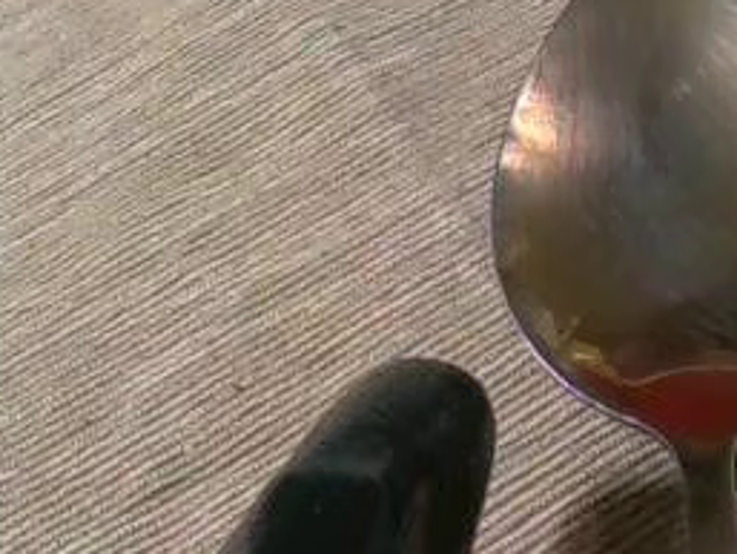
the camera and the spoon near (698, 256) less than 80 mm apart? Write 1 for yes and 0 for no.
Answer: 0
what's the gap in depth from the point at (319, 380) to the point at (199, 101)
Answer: 37 mm
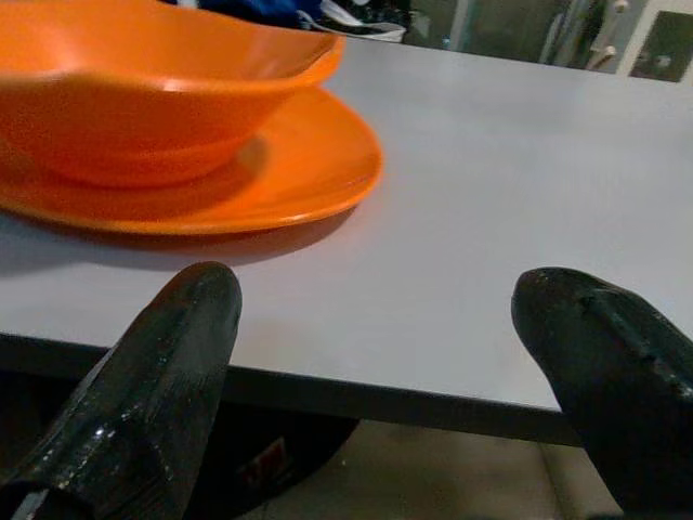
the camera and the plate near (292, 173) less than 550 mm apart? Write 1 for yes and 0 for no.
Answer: 1
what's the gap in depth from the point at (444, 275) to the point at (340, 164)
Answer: 54 mm
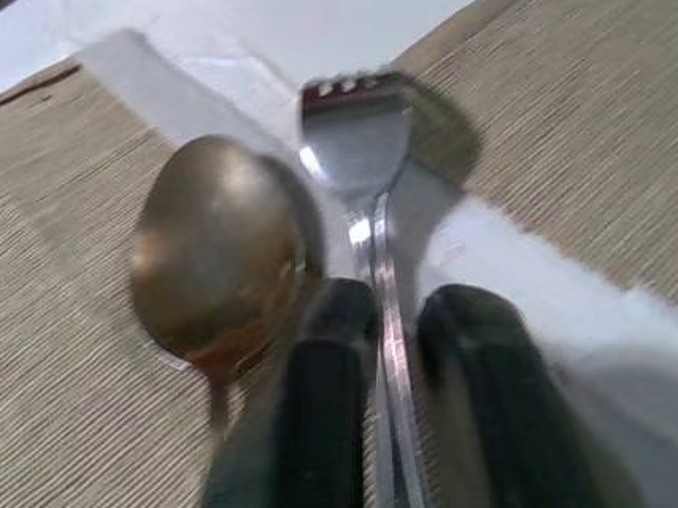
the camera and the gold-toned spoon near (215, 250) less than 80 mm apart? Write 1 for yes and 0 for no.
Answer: 0
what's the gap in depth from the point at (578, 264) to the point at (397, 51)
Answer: 54 mm
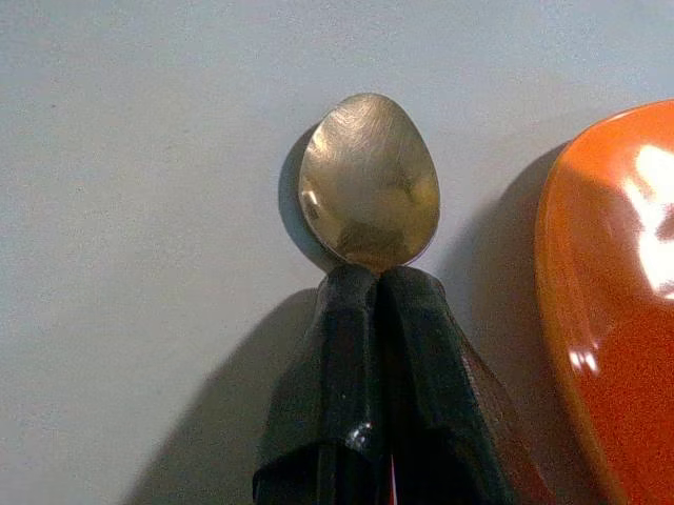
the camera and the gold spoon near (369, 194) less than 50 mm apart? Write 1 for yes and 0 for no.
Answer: 0
